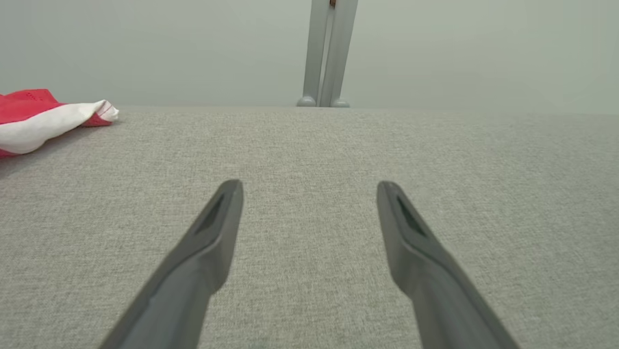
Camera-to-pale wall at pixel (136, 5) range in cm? 52.4 centimetres.
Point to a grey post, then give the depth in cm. (341, 20), 59.7 centimetres
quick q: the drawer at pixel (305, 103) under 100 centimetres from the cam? I don't see any drawer in this image.
